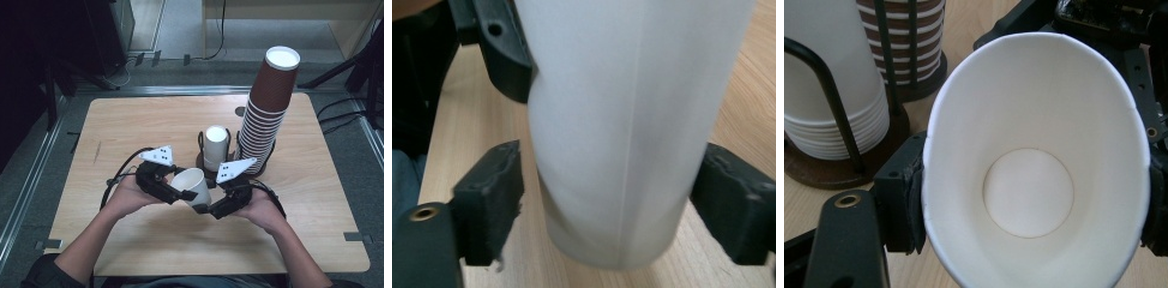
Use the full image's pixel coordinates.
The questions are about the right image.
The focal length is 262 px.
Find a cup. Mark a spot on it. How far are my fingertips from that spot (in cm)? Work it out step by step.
Where the fingertips would meet: pixel (1018, 161), depth: about 11.4 cm
Cup: pixel (1030, 120), depth: about 11.4 cm
Ahead = object depth - fingertip depth = 11.4 - 11.4 = 0.0 cm
Right of the fingertips: about 0.5 cm
Down from the fingertips: about -1.8 cm
Total distance = sqrt(ahead^2 + right^2 + down^2) = sqrt(0.0^2 + 0.5^2 + (-1.8)^2) = 1.9 cm
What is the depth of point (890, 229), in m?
0.070
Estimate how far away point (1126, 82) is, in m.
0.138
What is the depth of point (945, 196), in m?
0.084
